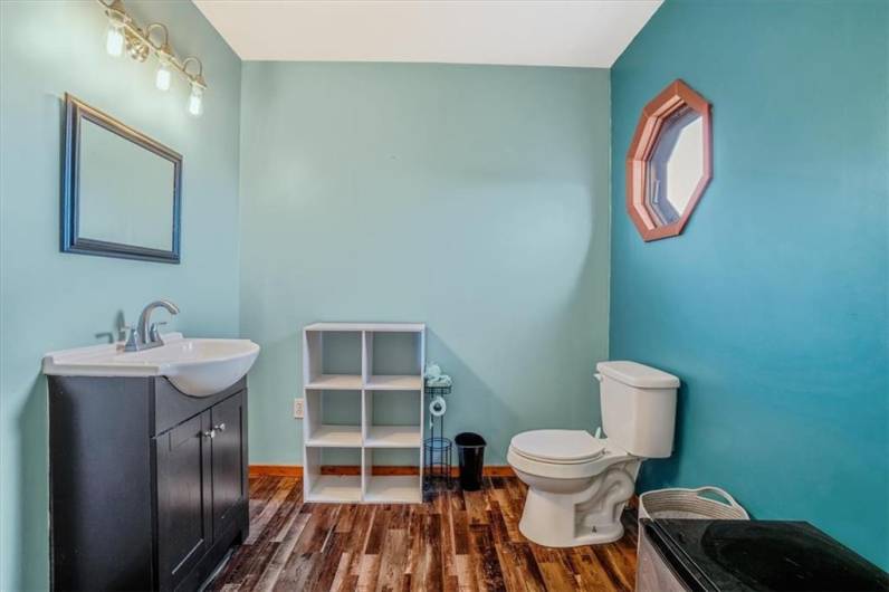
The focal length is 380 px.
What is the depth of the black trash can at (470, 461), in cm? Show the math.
Opposite edges: (469, 431), (475, 491)
Physical span ≈ 34.3 cm
Span in pixels = √((475 − 469)² + (491 − 431)²) = 60 px
Depth = focal length × physical span ÷ span in pixels = 380 × 34.3 ÷ 60 = 217.2 cm
